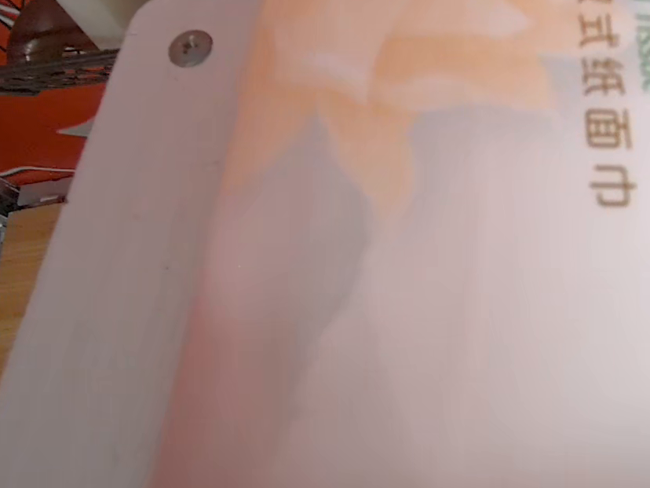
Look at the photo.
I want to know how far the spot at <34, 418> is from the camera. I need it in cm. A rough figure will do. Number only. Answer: 14
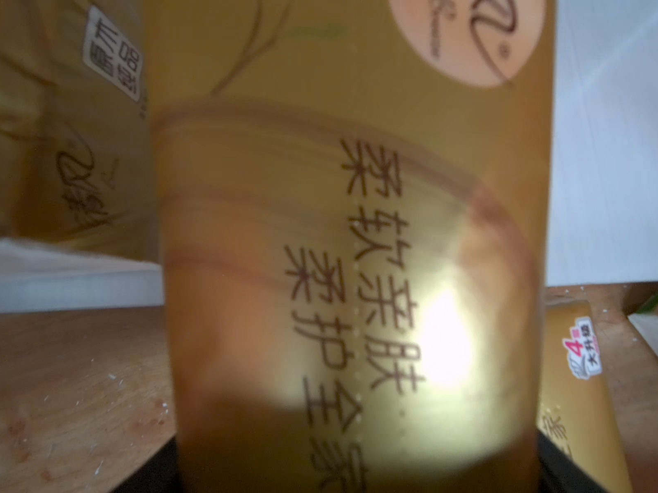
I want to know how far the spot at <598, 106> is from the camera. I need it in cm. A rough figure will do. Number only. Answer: 14
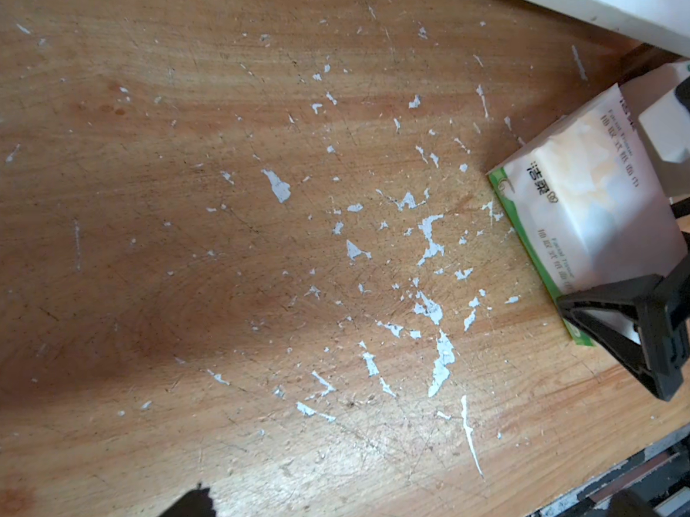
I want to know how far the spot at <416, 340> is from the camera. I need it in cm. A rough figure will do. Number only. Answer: 24
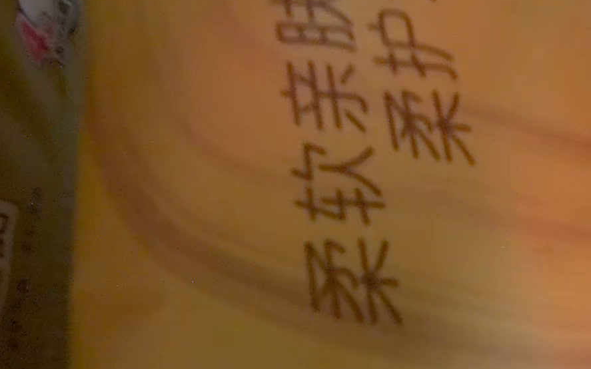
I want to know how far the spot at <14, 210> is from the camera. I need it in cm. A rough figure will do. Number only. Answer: 11
